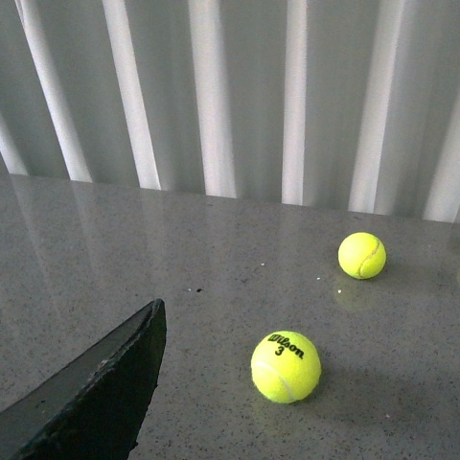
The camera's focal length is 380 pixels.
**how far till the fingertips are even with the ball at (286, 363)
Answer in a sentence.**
Projected onto the approach axis, the distance from the fingertips to the ball at (286, 363) comes to 6.7 in.

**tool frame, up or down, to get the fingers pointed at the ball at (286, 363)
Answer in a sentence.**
In the gripper's own frame, the vertical direction toward the ball at (286, 363) is down.

